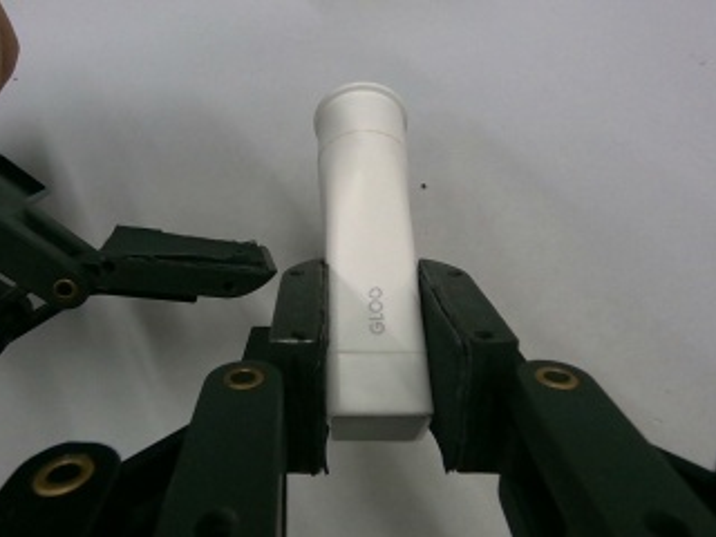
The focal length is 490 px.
- The white tube — depth? Roughly is fine. Write numbers in words.
- nine centimetres
